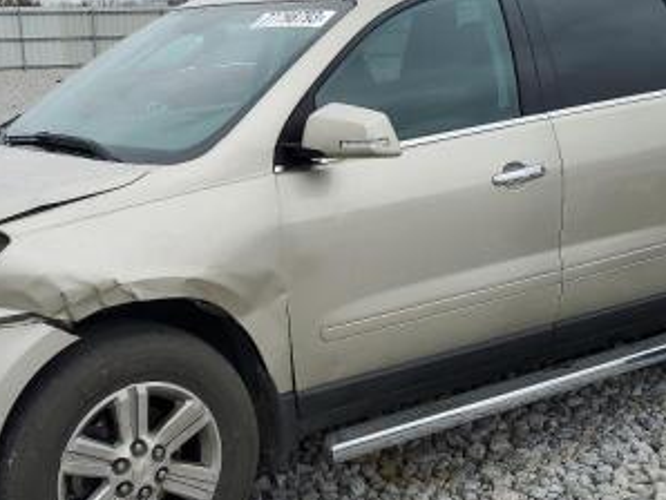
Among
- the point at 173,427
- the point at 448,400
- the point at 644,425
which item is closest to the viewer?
the point at 173,427

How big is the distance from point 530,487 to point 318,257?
1.26 meters

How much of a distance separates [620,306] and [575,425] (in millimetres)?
582

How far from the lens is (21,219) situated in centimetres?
294

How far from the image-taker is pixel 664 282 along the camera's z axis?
4275mm

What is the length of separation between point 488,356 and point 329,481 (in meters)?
0.75

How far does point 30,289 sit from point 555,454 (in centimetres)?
222

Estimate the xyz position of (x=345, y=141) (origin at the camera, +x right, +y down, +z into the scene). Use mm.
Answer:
(34, -310, 3168)

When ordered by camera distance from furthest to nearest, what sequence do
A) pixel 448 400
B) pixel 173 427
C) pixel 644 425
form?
pixel 644 425, pixel 448 400, pixel 173 427

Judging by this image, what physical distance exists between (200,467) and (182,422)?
160 millimetres

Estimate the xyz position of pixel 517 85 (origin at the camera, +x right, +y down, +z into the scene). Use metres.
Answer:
(0.64, -0.57, 3.87)

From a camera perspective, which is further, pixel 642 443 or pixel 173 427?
pixel 642 443

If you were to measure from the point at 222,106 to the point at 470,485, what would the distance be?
1.61 meters

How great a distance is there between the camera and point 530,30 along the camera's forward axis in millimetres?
3973

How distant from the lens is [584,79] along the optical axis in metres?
4.04

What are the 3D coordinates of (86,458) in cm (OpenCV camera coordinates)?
(-67, 57, 294)

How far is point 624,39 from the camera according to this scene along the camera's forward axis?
13.9ft

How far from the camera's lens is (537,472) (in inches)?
159

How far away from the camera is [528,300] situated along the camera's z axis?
3829 millimetres

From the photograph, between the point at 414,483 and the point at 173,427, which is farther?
the point at 414,483

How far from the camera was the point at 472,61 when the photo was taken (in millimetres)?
3830

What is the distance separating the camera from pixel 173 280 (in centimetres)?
302

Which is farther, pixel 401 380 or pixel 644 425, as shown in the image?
pixel 644 425
